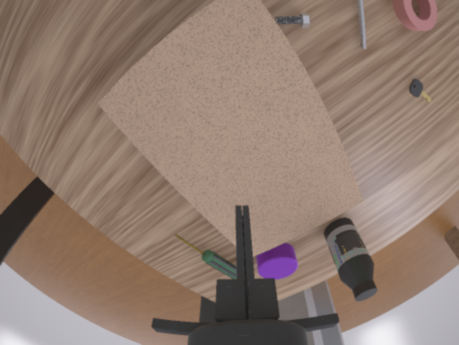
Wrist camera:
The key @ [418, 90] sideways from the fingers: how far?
212 mm to the right
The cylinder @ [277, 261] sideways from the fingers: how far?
57 mm to the right
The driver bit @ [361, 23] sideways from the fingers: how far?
117 mm to the right
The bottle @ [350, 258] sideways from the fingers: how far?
139 mm to the right
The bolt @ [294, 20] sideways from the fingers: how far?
46 mm to the right
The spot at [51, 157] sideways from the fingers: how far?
253 mm to the left
